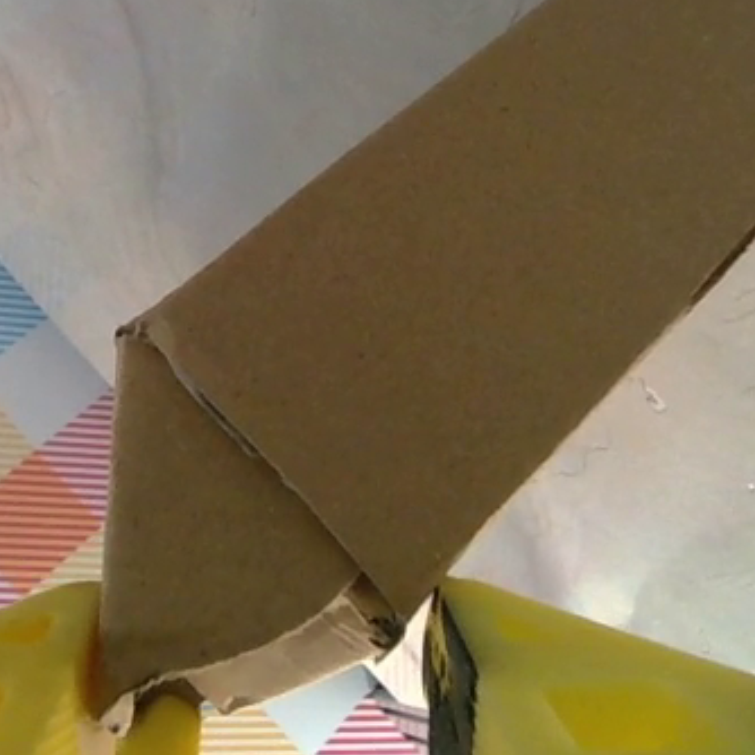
Straight-line range from the fingertips to the box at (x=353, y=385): 1 inch.
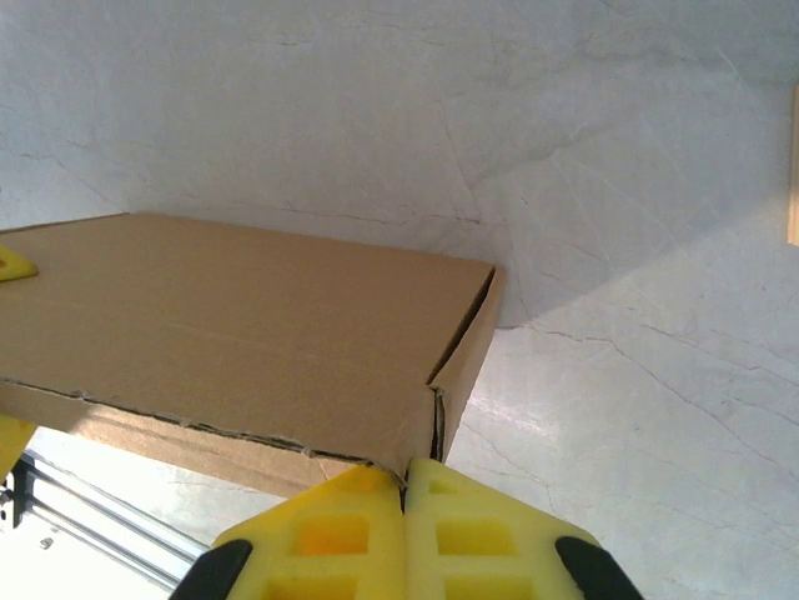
Straight-line range from the fingertips to the box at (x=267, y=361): 2 inches.
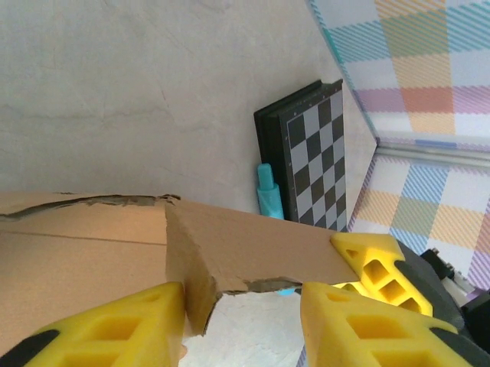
Straight-line range from the fingertips to the cardboard at (x=77, y=252): 8 inches.
